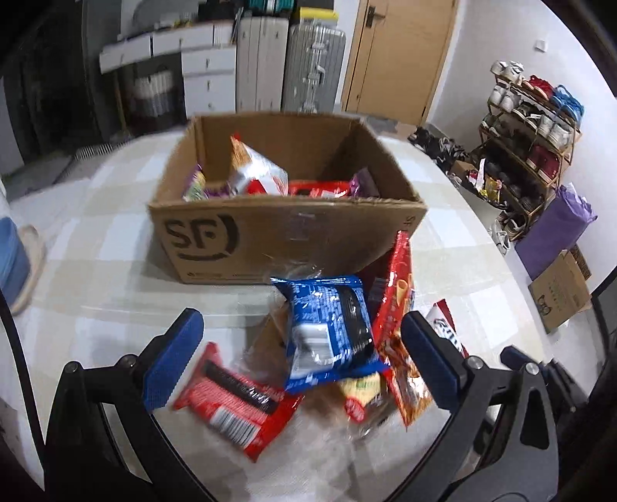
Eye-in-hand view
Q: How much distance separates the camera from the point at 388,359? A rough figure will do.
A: Somewhere near 6 inches.
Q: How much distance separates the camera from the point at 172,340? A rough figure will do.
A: Somewhere near 3 inches.
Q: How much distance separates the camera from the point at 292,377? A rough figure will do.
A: Somewhere near 5 inches.
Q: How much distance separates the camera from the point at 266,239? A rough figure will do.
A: Somewhere near 7 inches.
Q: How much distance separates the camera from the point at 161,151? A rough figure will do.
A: Somewhere near 15 inches.
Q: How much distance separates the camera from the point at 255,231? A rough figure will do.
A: Somewhere near 7 inches.
